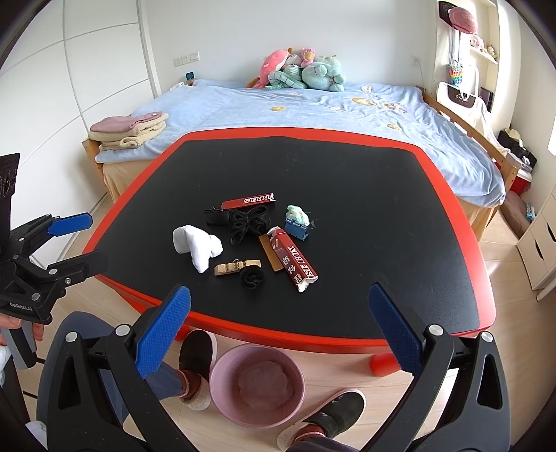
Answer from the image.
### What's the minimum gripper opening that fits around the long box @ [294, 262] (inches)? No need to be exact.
1 in

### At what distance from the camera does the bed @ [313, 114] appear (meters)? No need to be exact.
0.80 m

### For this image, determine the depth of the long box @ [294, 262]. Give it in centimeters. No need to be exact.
24 cm

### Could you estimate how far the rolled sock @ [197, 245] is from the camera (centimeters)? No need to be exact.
24 cm

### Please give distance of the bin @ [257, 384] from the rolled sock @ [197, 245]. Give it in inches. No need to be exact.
20 in

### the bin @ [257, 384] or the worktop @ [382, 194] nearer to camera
the worktop

